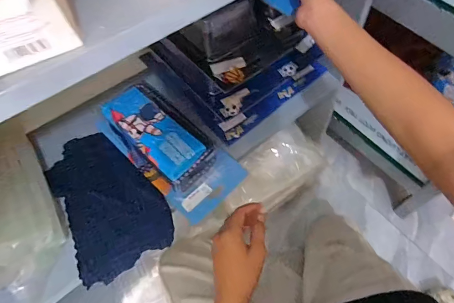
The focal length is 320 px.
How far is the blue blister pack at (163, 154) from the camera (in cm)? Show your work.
Edge pixels: (116, 95), (221, 201)
Actual span: about 24.8 cm
Span in pixels = sqrt((221 - 116)^2 + (201 - 95)^2) = 149 px
Depth = focal length * actual span / span in pixels = 320 * 24.8 / 149 = 53.3 cm
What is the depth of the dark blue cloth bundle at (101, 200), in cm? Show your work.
Edge pixels: (88, 135), (132, 267)
Actual span: about 23.2 cm
Span in pixels = sqrt((132 - 88)^2 + (267 - 135)^2) = 139 px
Depth = focal length * actual span / span in pixels = 320 * 23.2 / 139 = 53.4 cm
